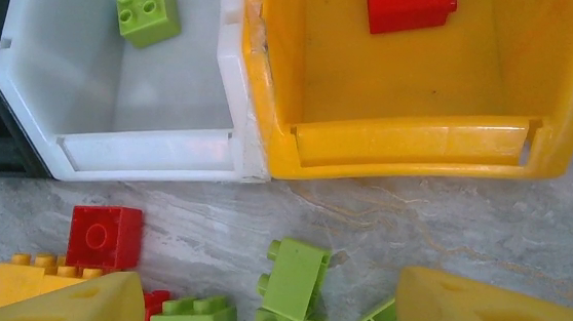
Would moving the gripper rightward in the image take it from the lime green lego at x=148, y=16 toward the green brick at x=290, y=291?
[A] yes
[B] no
[A] yes
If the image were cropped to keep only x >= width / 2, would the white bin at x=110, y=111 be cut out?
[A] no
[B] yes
[B] yes
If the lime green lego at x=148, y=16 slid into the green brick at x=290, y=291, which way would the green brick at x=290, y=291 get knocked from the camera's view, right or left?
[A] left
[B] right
[B] right
